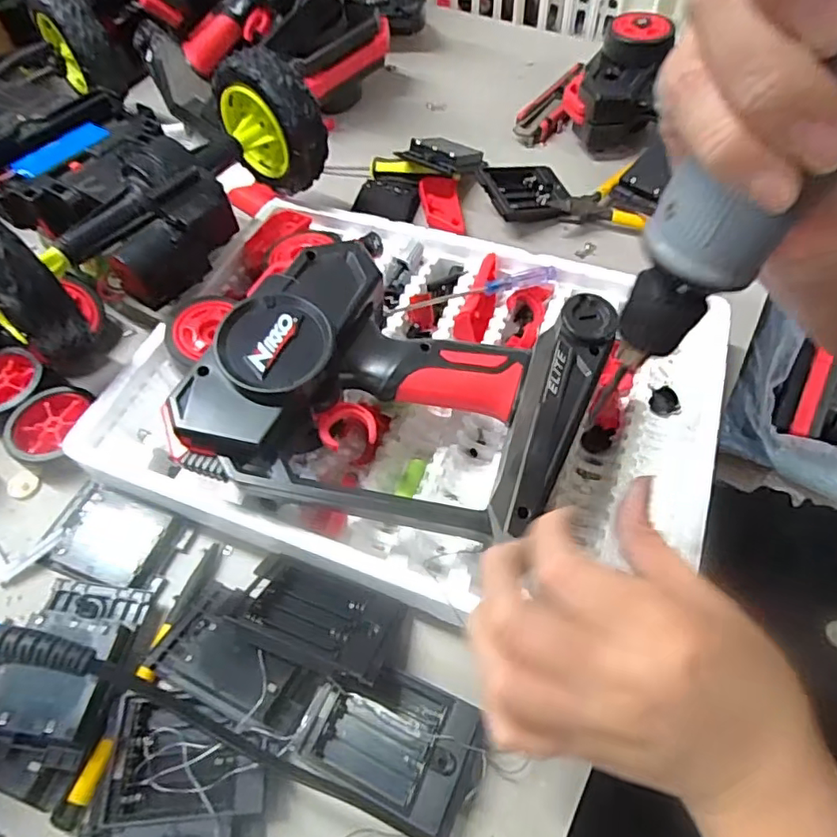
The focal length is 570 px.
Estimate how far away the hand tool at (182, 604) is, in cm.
28.6
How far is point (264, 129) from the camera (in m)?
0.385
